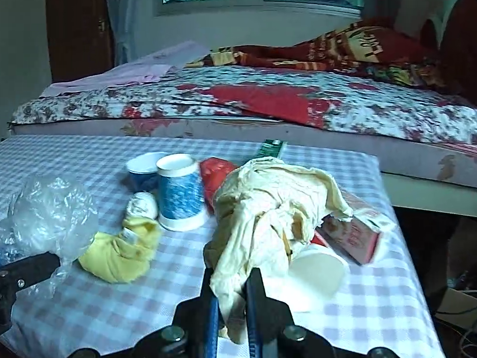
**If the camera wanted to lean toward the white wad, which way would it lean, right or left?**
Left.

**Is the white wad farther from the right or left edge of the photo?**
Right.

